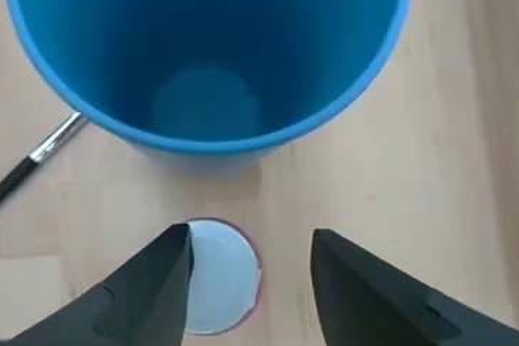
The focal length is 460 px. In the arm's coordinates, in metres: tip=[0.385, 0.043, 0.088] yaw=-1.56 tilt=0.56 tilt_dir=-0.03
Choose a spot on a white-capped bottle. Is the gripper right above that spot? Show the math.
White-capped bottle: pixel (214, 272)
Where the gripper would land: (256, 255)
Gap right in the picture ≈ -0.010 m
Gap up in the picture ≈ -0.004 m
Picture right, in the arm's axes = (cos(yaw), sin(yaw)) = (cos(-1.56), sin(-1.56)) = (0.011, -1.000)
Picture up, in the arm's axes = (-sin(yaw), cos(yaw)) = (1.000, 0.011)
Move = gap right × picture right + gap up × picture up = -0.010 × (0.011, -1.000) + (-0.004) × (1.000, 0.011) = (-0.004, 0.010) m
Target = tip + move = (0.385, 0.043) + (-0.004, 0.010) = (0.381, 0.053) m
Distance to move = √((-0.004)² + 0.010²) = 0.011 m
Lined up (within 0.02 m)? 0.011 < 0.02, so yes
